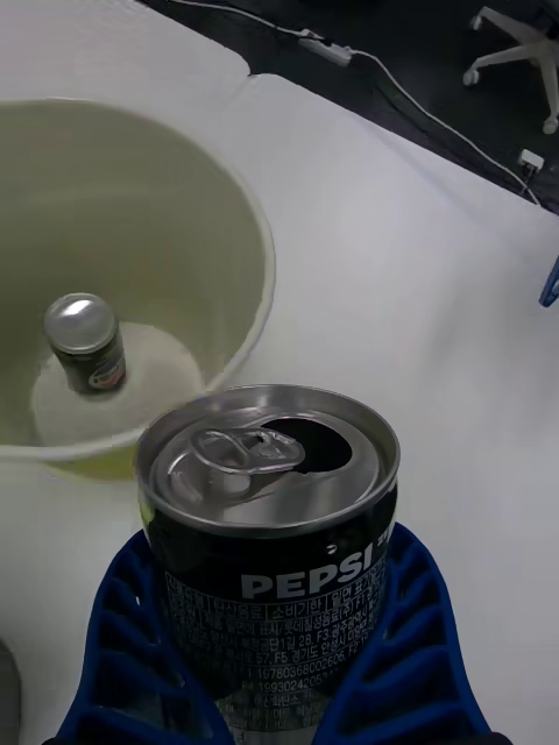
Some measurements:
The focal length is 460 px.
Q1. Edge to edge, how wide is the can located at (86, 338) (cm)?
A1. 5.0

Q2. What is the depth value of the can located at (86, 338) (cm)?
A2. 33.1

